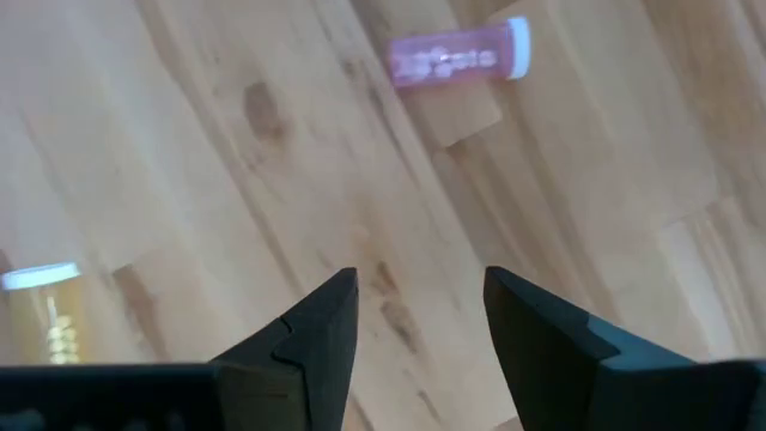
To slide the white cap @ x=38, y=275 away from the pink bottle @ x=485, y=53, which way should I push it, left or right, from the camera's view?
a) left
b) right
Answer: a
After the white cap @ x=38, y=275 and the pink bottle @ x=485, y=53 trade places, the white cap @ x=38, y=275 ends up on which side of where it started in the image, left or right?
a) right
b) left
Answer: a
